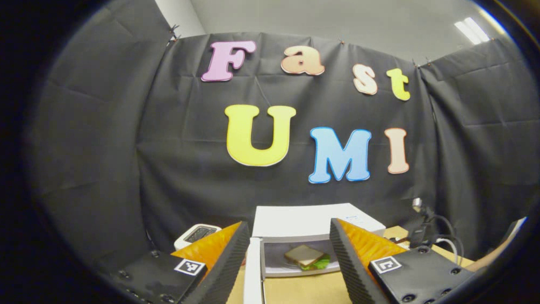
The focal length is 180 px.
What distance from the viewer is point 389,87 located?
34.95 inches

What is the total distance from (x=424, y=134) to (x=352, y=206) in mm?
856

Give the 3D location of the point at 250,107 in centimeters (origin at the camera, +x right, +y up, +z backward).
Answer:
(-10.2, 24.5, -82.1)

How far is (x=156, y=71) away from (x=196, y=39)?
37.9 cm

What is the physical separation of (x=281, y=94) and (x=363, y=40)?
2.103m

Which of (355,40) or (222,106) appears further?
(355,40)

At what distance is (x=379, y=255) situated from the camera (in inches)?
2.85

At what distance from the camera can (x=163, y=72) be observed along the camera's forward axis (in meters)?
0.767

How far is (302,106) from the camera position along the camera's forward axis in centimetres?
85.4

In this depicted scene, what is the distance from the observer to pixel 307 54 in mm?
885

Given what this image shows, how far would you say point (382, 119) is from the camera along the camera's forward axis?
0.864 metres

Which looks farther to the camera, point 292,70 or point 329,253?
point 292,70

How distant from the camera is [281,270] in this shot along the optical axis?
0.523 m

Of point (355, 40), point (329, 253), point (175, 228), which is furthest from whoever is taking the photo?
point (355, 40)

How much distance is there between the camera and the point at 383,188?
0.820 metres

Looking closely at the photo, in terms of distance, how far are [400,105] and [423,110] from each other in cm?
24.4

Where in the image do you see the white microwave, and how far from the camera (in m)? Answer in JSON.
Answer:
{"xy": [316, 217], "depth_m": 0.561}

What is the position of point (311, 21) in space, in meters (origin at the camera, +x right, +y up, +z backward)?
(0.494, 1.991, -1.629)
